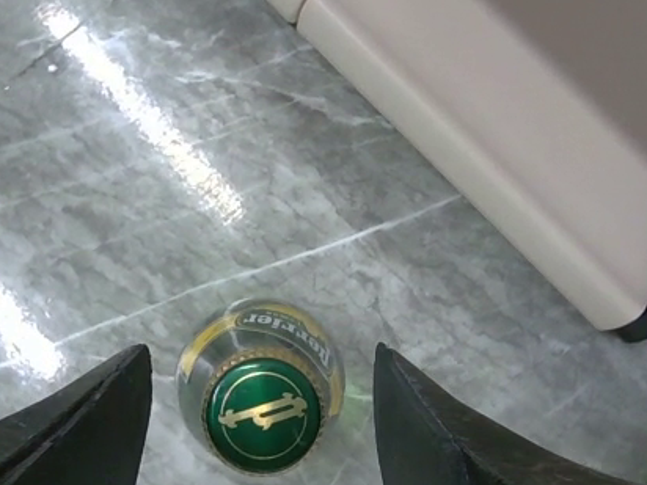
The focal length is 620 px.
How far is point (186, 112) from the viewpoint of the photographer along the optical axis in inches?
13.03

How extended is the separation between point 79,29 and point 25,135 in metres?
0.07

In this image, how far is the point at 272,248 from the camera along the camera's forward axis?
1.064ft

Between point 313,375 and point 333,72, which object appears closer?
point 313,375

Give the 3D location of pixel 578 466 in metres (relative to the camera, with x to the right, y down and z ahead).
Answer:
(0.033, 0.029, 0.081)

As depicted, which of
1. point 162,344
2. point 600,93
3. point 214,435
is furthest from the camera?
point 600,93

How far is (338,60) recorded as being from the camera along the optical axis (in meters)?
0.33

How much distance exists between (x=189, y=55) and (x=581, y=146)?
8.25 inches

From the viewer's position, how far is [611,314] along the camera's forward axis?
315 mm

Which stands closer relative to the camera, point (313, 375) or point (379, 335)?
point (313, 375)

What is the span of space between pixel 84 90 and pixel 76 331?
0.422 feet

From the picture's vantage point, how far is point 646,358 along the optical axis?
0.34 m

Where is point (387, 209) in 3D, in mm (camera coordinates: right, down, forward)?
(33, -17, 334)

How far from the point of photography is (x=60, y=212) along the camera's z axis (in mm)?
315

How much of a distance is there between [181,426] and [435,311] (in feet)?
0.47

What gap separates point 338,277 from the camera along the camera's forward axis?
326 mm

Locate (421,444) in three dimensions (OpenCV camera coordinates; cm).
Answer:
(1.5, 3.0, 9.1)

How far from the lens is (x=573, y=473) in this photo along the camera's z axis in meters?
0.08

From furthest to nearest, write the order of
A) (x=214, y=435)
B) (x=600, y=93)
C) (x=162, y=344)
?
(x=600, y=93) > (x=162, y=344) > (x=214, y=435)

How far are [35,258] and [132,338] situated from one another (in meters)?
0.07

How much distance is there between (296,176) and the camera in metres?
0.33

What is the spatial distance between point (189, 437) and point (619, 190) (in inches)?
9.85

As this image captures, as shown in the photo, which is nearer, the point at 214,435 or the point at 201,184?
the point at 214,435
